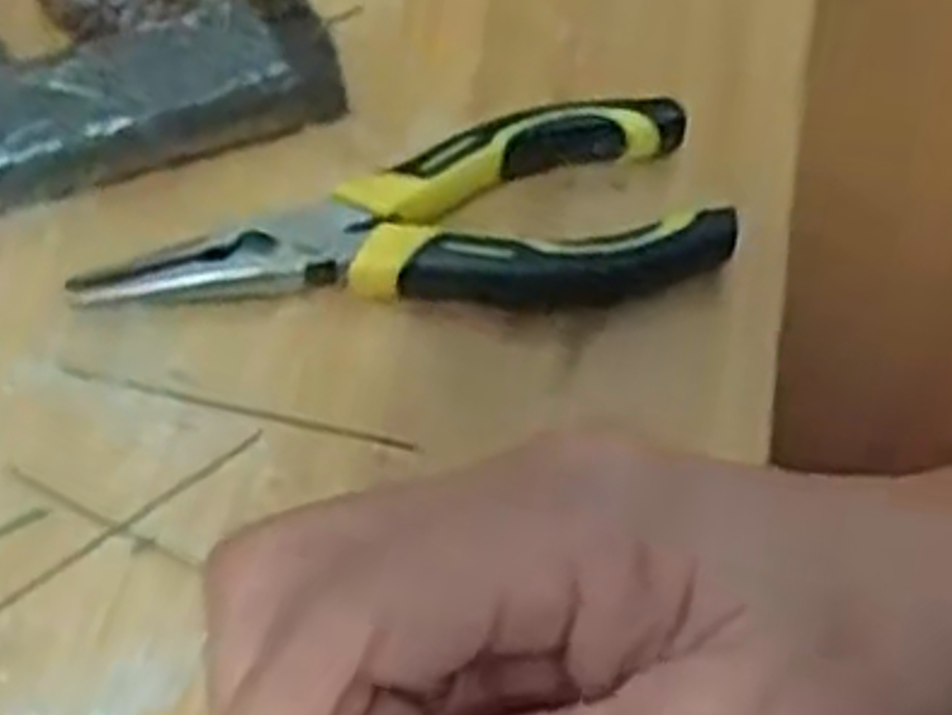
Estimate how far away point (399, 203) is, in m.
0.35
